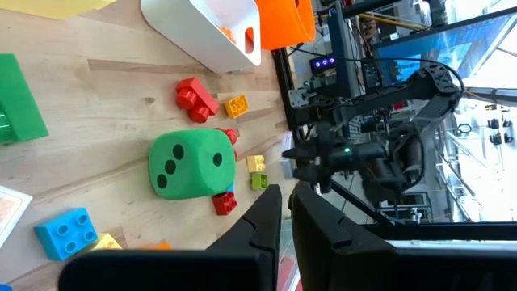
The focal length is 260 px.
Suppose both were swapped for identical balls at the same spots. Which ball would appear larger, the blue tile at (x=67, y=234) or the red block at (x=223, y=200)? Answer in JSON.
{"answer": "the blue tile"}
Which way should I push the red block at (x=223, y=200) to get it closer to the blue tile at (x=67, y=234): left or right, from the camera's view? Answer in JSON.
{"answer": "left"}
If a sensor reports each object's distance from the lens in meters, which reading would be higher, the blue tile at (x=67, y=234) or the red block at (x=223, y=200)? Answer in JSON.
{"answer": "the red block"}
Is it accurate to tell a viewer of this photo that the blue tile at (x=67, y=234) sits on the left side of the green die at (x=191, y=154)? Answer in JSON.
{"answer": "yes"}
